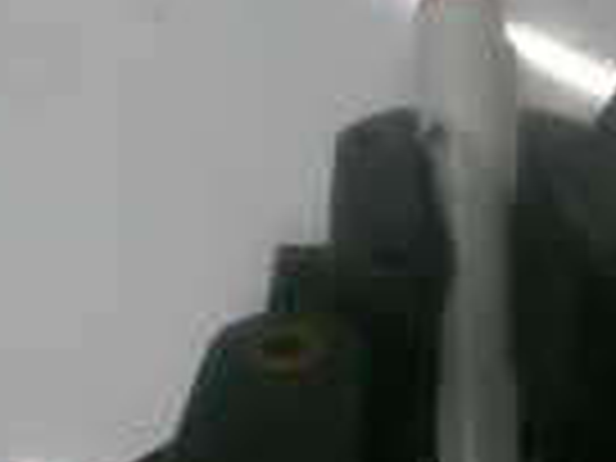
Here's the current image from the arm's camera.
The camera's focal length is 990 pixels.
[request] Let me know how far beyond pixel (500, 88) pixel (52, 341) sits along the viewing direction. Round it.
[reply] About 2 centimetres.
[request] How far into the scene is pixel (532, 305), counting from the camera? Round it.
[reply] About 9 centimetres.
[request] Pixel (197, 43) is how far from the camera? Round it.
[reply] About 14 centimetres.
[request] Depth reading at pixel (88, 20)? Round it.
[reply] About 15 centimetres.
[request] How far does pixel (582, 43) lie from the point of view of this shot? Round it.
[reply] About 12 centimetres.
[request] Distance of pixel (582, 43) relative to pixel (197, 43)? Round it.
[reply] About 5 centimetres.
